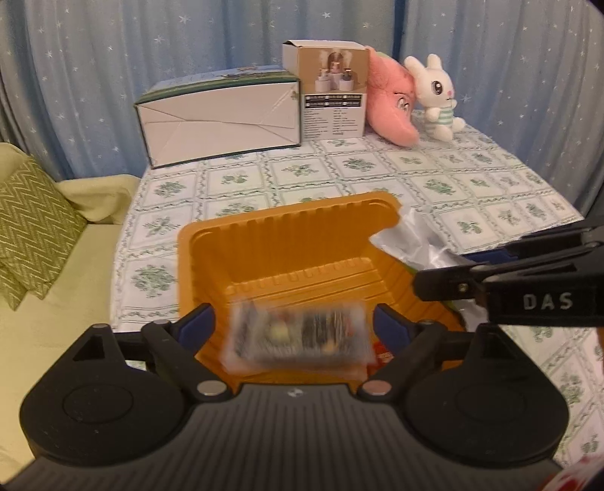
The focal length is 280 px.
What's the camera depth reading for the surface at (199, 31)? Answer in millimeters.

580 millimeters from the camera.

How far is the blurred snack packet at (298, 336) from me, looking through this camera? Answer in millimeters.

136 millimeters.

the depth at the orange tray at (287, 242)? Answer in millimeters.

269 millimeters.

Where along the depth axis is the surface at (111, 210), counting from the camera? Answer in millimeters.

832 millimeters or so.

